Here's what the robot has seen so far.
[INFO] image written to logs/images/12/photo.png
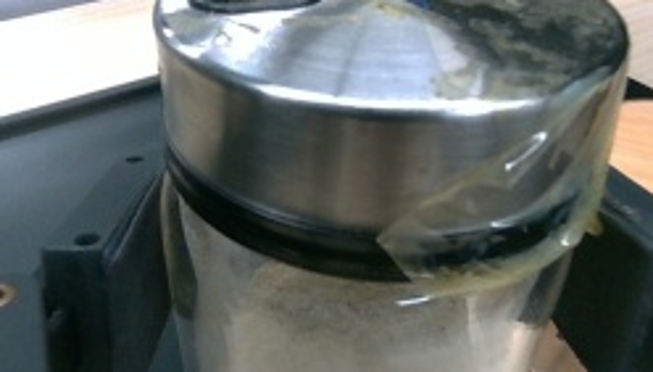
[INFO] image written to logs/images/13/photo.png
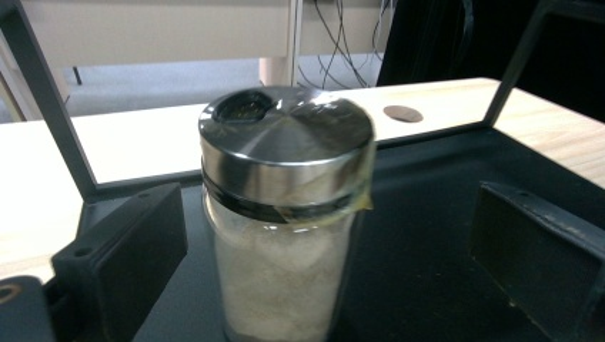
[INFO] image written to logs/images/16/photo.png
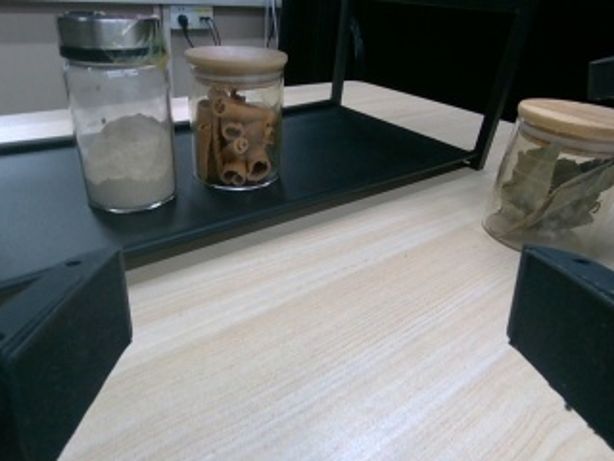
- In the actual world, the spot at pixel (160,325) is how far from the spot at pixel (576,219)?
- It's about 25.4cm.
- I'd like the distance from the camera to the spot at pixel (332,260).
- 26.0cm from the camera.
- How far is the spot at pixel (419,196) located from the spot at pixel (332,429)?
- Best guess: 24.0cm.
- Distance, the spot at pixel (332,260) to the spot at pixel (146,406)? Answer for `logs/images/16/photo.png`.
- Best guess: 13.7cm.
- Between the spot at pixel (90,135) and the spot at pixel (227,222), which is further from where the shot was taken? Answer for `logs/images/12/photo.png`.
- That's the spot at pixel (90,135).
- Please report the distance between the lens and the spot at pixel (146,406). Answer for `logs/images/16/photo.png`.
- Around 16.0cm.
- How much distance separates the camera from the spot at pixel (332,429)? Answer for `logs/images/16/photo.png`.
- I'd estimate 16.0cm.
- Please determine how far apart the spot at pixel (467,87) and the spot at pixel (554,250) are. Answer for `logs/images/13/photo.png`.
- My estimate is 57.1cm.
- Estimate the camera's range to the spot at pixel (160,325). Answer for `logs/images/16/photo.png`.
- Estimated at 19.8cm.
